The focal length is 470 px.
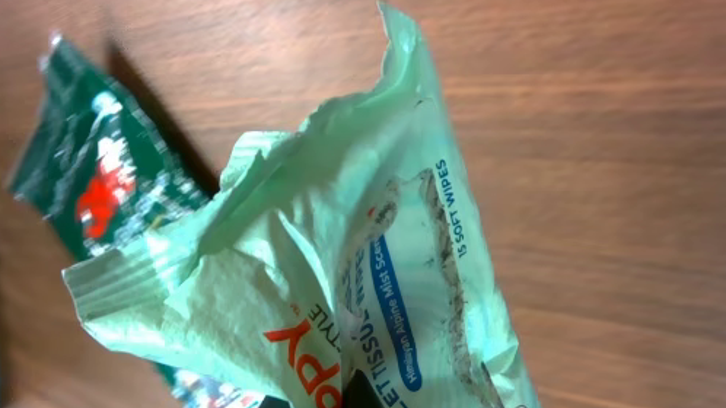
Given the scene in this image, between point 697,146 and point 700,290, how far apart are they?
53 mm

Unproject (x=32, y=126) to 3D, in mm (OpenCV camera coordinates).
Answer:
(-246, -58, 332)

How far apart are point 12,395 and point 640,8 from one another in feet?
1.898

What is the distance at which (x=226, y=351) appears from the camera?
0.068 m

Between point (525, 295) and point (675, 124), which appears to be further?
point (525, 295)

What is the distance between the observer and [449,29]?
0.199 metres

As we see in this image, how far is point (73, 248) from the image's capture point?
0.312m

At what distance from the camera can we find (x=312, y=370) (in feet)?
0.235

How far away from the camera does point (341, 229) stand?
0.277 feet

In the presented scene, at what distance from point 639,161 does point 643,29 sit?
0.046 metres

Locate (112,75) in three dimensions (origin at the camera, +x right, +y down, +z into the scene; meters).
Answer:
(-0.157, -0.081, 0.286)

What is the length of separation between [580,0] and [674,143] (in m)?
0.061

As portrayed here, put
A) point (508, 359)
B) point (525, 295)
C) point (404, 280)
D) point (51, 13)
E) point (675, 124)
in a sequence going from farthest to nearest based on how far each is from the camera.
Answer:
point (51, 13) > point (525, 295) > point (675, 124) > point (508, 359) > point (404, 280)

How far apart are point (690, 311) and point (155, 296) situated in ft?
0.628

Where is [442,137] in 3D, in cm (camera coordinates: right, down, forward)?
(1.6, -1.4, 10.2)

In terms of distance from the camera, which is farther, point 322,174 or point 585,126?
point 585,126

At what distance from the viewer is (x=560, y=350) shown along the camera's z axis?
20.5 centimetres

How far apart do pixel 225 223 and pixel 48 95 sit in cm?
28.3

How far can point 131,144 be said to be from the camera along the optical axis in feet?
0.888

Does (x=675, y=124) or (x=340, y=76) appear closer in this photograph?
(x=675, y=124)

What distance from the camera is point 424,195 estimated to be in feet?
0.332

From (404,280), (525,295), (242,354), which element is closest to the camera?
(242,354)

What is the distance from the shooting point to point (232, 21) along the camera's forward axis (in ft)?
0.794
